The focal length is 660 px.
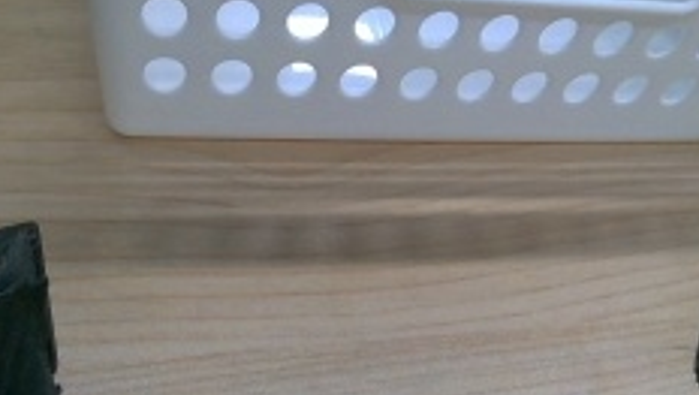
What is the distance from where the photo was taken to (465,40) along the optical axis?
15.3cm

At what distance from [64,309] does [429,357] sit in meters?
0.074

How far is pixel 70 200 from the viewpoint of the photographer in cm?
14.1

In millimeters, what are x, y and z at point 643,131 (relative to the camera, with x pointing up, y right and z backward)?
(19, 84, -195)

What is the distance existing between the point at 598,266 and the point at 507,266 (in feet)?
0.079

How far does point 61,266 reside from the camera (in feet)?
0.424

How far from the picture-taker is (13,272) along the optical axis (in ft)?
0.247

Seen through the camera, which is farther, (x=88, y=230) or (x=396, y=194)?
(x=396, y=194)

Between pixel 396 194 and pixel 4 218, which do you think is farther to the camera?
pixel 396 194

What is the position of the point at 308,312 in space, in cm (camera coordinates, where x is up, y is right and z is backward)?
(-2.4, -0.9, -13.5)

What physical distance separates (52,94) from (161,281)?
6.5 cm

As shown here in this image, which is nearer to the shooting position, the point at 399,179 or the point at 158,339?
the point at 158,339

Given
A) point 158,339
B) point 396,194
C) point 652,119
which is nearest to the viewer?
point 158,339

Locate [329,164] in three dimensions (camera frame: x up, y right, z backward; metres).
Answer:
(0.008, -0.005, -0.166)

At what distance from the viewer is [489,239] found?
0.160m

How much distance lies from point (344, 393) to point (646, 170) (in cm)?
11.8

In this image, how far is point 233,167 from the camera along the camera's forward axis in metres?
0.158

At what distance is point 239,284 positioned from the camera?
0.445 feet

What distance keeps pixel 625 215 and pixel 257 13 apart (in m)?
0.109

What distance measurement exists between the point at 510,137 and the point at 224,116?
79mm

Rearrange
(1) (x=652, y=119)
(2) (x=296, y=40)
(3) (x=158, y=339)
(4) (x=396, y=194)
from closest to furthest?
(3) (x=158, y=339) → (2) (x=296, y=40) → (4) (x=396, y=194) → (1) (x=652, y=119)

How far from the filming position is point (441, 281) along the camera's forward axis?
0.486 feet

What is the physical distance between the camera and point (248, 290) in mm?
135
